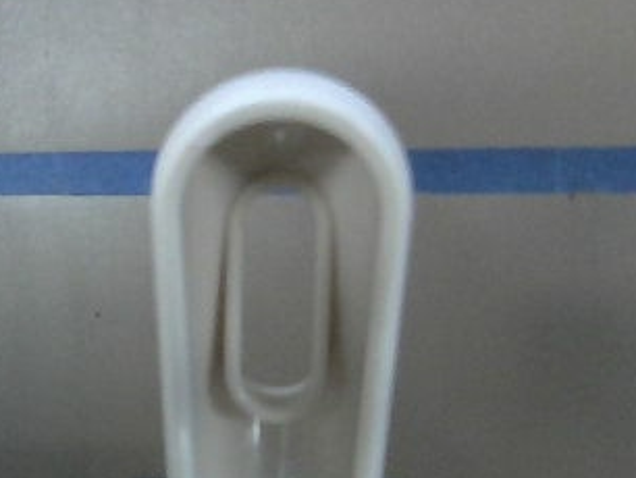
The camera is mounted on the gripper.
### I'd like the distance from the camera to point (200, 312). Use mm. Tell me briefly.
Looks like 129 mm.

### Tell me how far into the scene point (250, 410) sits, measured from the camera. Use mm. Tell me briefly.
About 140 mm.

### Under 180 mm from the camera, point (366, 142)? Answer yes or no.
yes

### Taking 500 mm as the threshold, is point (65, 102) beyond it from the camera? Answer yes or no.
no

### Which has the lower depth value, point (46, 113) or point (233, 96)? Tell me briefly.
The closer one is point (233, 96).

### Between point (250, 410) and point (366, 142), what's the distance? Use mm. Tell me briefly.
roughly 43 mm

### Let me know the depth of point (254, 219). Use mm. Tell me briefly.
Somewhere near 216 mm.

